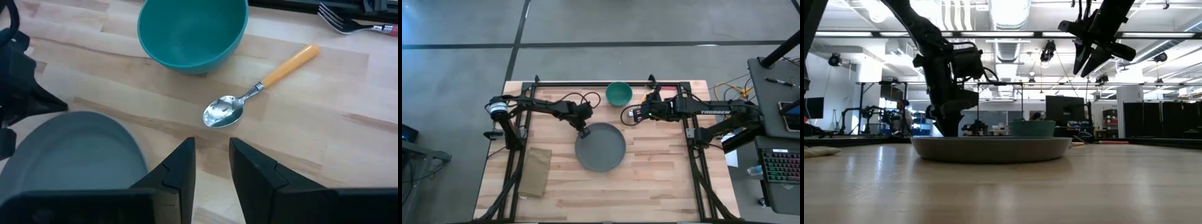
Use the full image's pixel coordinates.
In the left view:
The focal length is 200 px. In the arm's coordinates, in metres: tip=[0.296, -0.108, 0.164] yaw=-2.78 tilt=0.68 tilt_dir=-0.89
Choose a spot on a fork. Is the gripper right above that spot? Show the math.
Fork: pixel (348, 23)
Where the gripper would land: (238, 160)
Offset right in the image ≈ 0.166 m
Offset up in the image ≈ 0.190 m
Image right, in the arm's axes = (cos(yaw), sin(yaw)) = (cos(-2.78), sin(-2.78)) = (-0.935, -0.354)
Image up, in the arm's axes = (-sin(yaw), cos(yaw)) = (0.354, -0.935)
Move = offset right × image right + offset up × image up = 0.166 × (-0.935, -0.354) + 0.190 × (0.354, -0.935) = (-0.088, -0.236) m
New position = tip + move = (0.296, -0.108) + (-0.088, -0.236) = (0.208, -0.344) m
Length of the move = √((-0.088)² + (-0.236)²) = 0.252 m
Lined up (within 0.02 m)? 0.252 ≥ 0.02, so no
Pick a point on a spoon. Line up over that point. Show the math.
Spoon: pixel (225, 112)
Where the gripper would land: (238, 160)
Offset right in the image ≈ -0.013 m
Offset up in the image ≈ 0.064 m
Image right, in the arm's axes = (cos(yaw), sin(yaw)) = (cos(-2.78), sin(-2.78)) = (-0.935, -0.354)
Image up, in the arm's axes = (-sin(yaw), cos(yaw)) = (0.354, -0.935)
Move = offset right × image right + offset up × image up = -0.013 × (-0.935, -0.354) + 0.064 × (0.354, -0.935) = (0.035, -0.055) m
New position = tip + move = (0.296, -0.108) + (0.035, -0.055) = (0.331, -0.163) m
Length of the move = √(0.035² + (-0.055)²) = 0.065 m
Lined up before moving (within 0.02 m)? 0.065 ≥ 0.02, so no
